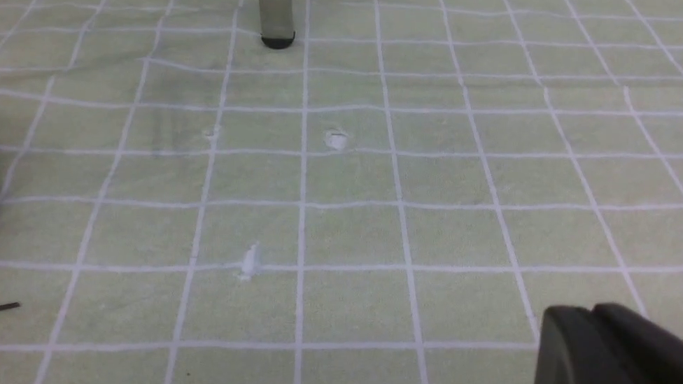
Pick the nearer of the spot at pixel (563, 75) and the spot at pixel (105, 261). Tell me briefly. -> The nearer one is the spot at pixel (105, 261).
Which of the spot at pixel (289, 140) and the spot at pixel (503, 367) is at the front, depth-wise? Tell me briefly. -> The spot at pixel (503, 367), it seems.
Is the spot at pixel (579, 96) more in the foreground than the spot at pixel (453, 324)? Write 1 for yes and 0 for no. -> 0
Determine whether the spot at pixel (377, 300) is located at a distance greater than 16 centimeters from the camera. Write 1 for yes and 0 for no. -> 1
